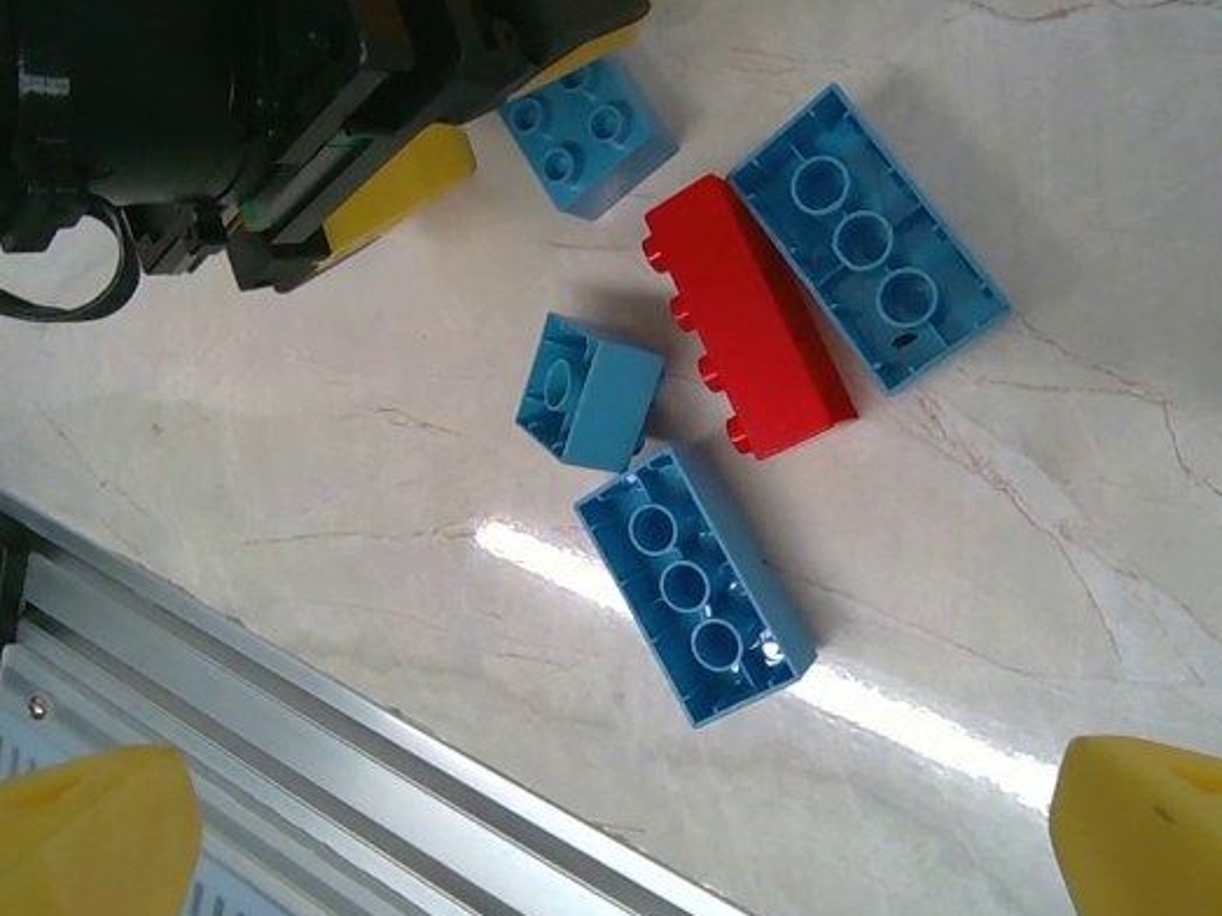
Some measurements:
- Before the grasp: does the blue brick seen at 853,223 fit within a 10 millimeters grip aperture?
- No.
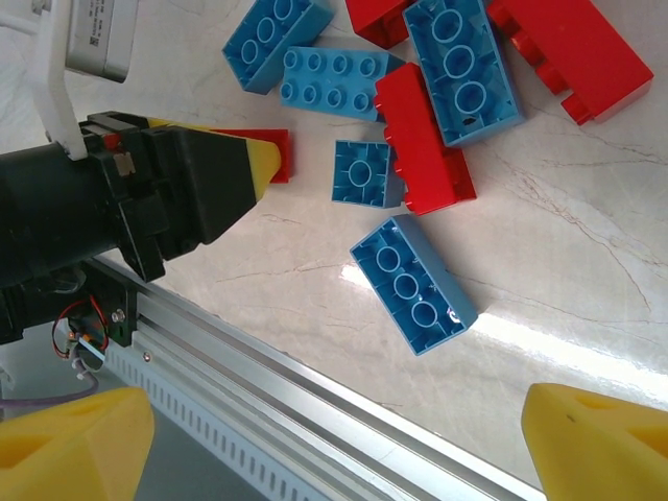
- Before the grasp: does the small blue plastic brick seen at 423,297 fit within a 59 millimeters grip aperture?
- Yes.
